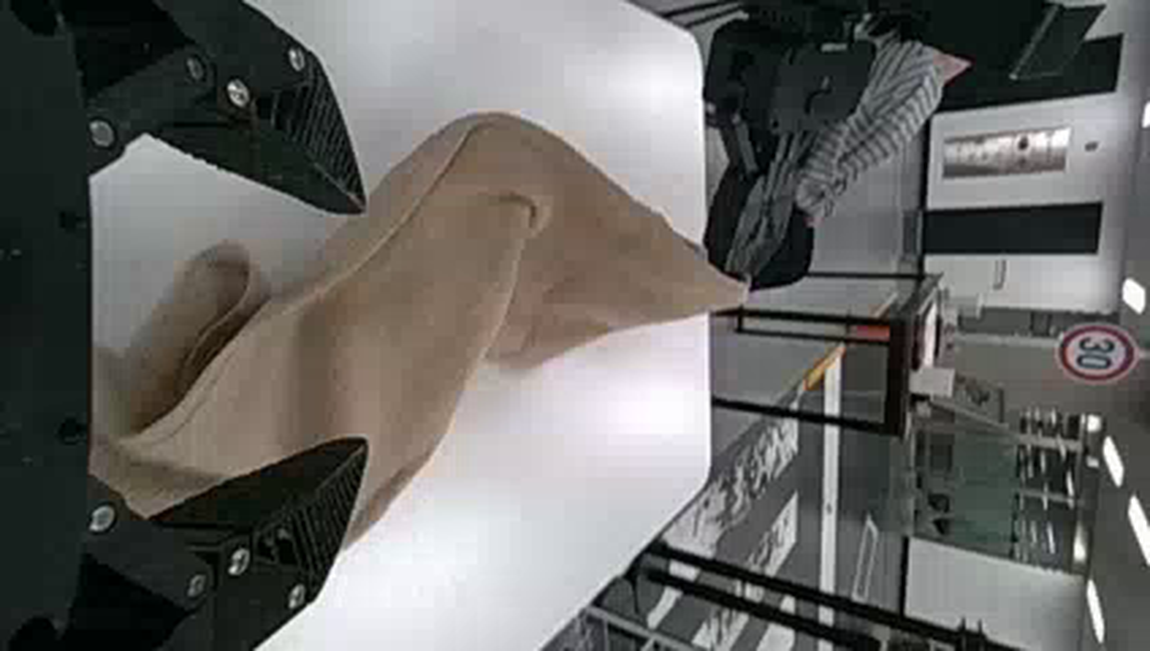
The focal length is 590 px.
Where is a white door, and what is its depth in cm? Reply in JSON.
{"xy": [999, 299], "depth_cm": 803.1}
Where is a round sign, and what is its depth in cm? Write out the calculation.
Location: (1097, 356)
Edges: (1097, 324), (1097, 381)
Size in pixels = 381 − 324 = 57 px
True size ≈ 43.4 cm
Depth = focal length × true size / size in pixels = 590 × 43.4 / 57 = 449.2 cm
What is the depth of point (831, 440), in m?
5.287
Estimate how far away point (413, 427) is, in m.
0.363
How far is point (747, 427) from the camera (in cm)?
342.4
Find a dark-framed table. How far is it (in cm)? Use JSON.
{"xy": [899, 372], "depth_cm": 162.5}
